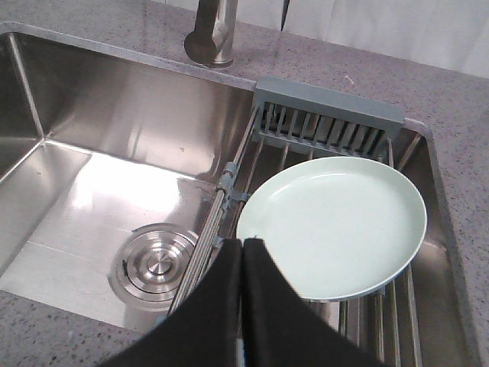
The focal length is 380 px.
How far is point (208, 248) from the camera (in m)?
0.332
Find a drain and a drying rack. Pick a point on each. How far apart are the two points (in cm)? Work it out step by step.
Drain: pixel (150, 263), depth ≈ 53.3 cm
Drying rack: pixel (304, 121), depth ≈ 51.5 cm
Gap across the image ≈ 28.8 cm
Depth gap = 53.3 − 51.5 = 1.8 cm
Total distance = √(gap across the image² + depth gap²) = √(28.8² + 1.8²) = 28.9 cm
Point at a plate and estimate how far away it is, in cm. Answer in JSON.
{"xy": [340, 221], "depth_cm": 39.9}
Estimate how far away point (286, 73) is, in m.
0.535
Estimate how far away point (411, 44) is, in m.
0.596
